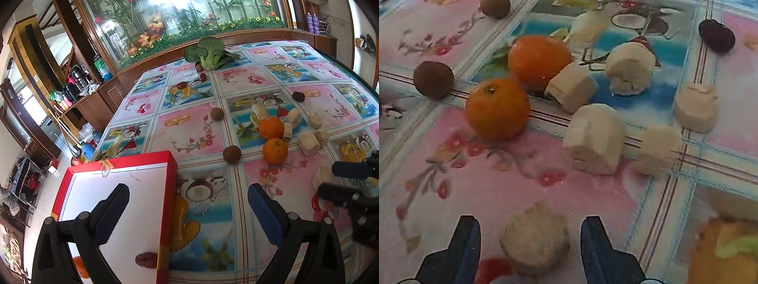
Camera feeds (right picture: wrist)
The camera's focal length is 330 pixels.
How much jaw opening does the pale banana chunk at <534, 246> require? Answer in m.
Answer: 0.026
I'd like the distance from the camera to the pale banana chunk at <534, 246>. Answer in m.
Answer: 0.115
